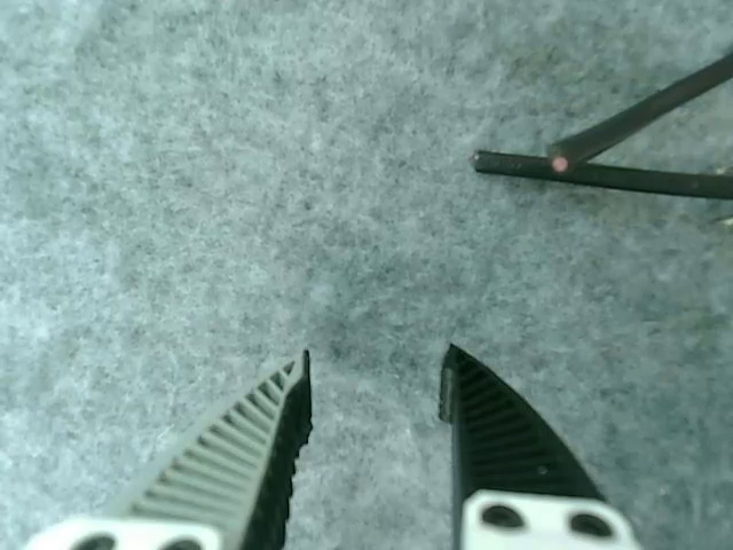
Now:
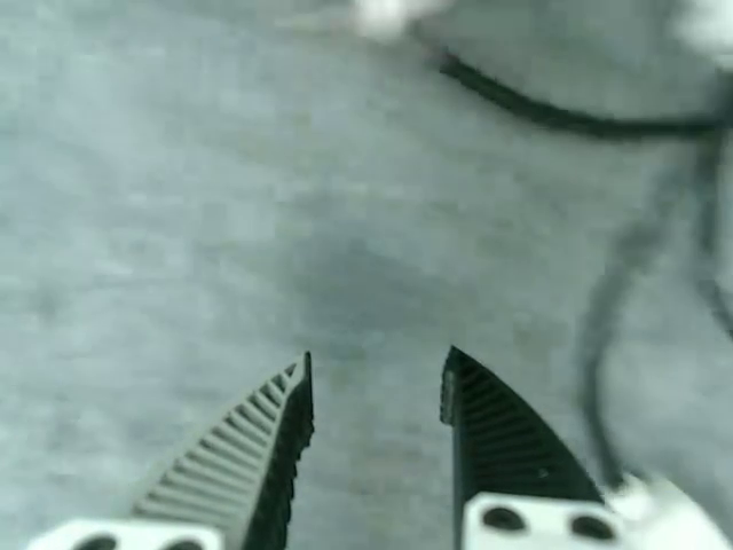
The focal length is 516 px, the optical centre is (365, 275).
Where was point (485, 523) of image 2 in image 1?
on the gripper
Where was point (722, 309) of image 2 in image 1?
out of view
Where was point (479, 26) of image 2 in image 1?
out of view
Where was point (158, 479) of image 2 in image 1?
on the gripper
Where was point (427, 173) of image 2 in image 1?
out of view
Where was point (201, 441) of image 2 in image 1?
on the gripper
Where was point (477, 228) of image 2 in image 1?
out of view
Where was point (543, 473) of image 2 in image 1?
on the gripper
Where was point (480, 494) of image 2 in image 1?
on the gripper
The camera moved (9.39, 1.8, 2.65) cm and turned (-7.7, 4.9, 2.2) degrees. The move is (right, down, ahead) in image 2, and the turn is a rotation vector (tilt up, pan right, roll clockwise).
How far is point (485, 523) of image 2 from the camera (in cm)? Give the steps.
In image 1: it moves with the camera, so can't triangulate
Depth by eye ≈ 7.1 cm
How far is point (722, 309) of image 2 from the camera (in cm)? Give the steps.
In image 1: out of view, so can't triangulate
Depth by eye ≈ 14.4 cm
